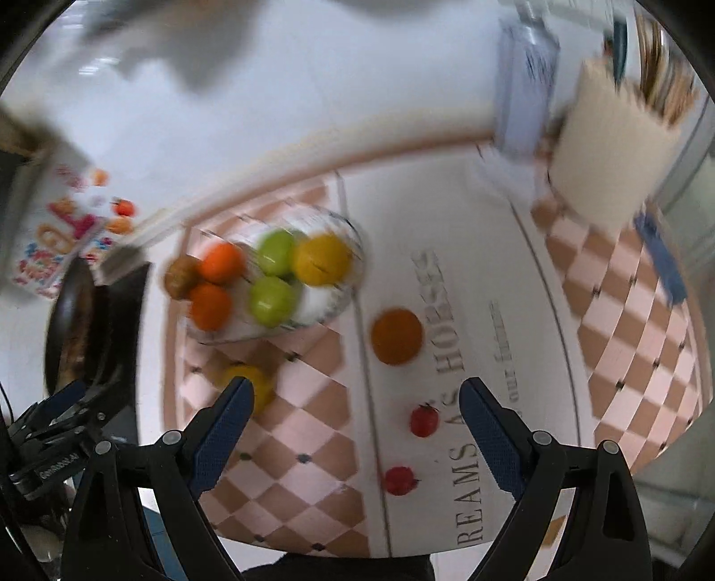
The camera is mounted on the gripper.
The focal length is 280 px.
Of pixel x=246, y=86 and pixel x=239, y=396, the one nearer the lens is pixel x=239, y=396.
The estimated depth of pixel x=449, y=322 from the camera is 28.3 cm.
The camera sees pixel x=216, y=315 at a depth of 31.3 cm.
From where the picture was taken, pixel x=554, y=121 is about 31.3 cm away.
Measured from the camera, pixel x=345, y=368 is 29.4 cm away.
